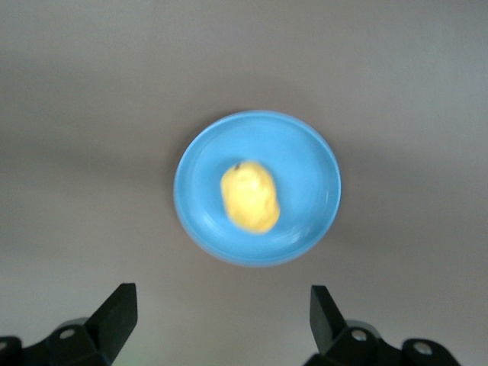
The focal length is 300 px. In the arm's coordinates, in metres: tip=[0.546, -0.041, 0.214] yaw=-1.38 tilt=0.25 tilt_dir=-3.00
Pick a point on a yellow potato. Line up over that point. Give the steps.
Yellow potato: at (248, 188)
Where the gripper would land: (236, 181)
Error right in the image ≈ 0.013 m
Error up in the image ≈ -0.007 m
Image right, in the arm's axes = (cos(yaw), sin(yaw)) = (cos(-1.38), sin(-1.38)) = (0.190, -0.982)
Image up, in the arm's axes = (-sin(yaw), cos(yaw)) = (0.982, 0.190)
Move = error right · image right + error up · image up = 0.013 · (0.190, -0.982) + (-0.007) · (0.982, 0.190) = (-0.004, -0.014) m
Goal = tip + move = (0.546, -0.041) + (-0.004, -0.014) = (0.542, -0.055) m
Length of the move = √((-0.004)² + (-0.014)²) = 0.015 m
Lined up already (within 0.02 m)? 0.015 < 0.02, so yes
